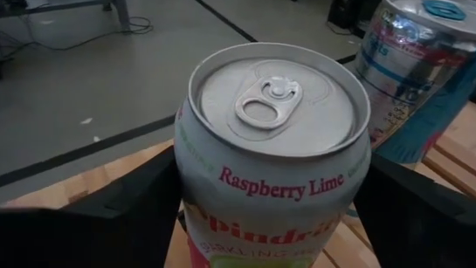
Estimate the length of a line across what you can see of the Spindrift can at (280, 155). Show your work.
True size ≈ 5.9 cm
Edges: (175, 155), (370, 155)
Size in pixels = 370 - 175 = 195 px
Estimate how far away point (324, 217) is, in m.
0.08
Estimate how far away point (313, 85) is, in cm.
9.1
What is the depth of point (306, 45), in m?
2.58
